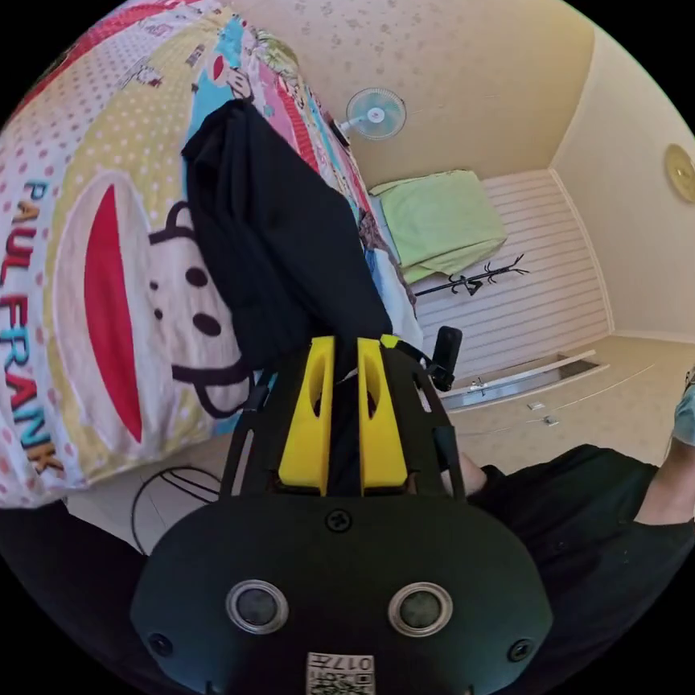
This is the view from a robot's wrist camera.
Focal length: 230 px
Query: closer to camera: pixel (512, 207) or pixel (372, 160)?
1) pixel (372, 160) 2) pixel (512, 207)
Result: 1
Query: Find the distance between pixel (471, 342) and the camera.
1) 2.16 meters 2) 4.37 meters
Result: 1
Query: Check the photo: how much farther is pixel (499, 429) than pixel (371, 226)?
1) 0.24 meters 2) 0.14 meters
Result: 1
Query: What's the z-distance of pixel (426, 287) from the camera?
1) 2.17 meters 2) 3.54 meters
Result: 1
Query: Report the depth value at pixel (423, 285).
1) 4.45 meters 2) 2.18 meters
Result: 2
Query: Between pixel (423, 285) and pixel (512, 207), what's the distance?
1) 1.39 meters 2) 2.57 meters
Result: 1
